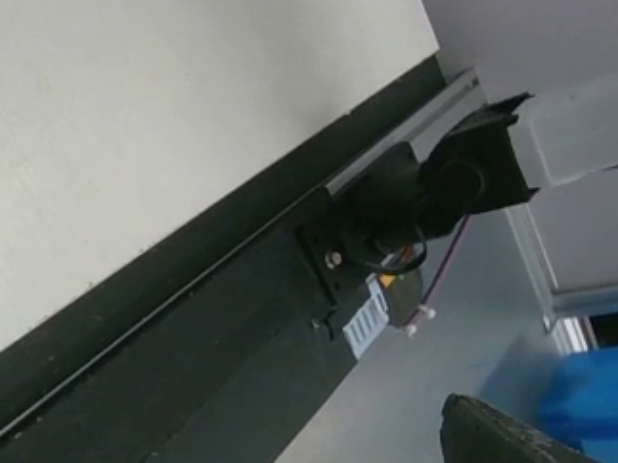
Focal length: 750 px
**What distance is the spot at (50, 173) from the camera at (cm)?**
41.1 centimetres

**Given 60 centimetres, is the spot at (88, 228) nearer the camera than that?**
yes

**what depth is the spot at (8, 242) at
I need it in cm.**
38.0 centimetres

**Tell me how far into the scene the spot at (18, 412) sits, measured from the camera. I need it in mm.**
366 millimetres

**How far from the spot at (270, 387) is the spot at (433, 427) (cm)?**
21.7 centimetres

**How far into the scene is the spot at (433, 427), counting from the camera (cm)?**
66.3 centimetres

